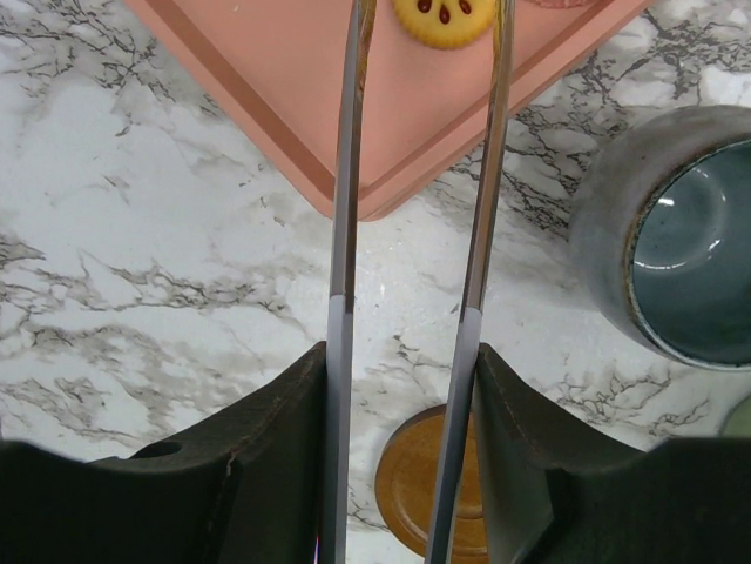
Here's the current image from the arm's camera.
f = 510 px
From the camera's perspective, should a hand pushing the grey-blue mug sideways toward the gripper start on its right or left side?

right

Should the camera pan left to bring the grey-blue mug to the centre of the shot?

no

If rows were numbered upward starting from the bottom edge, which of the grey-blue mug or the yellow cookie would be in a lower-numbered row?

the grey-blue mug

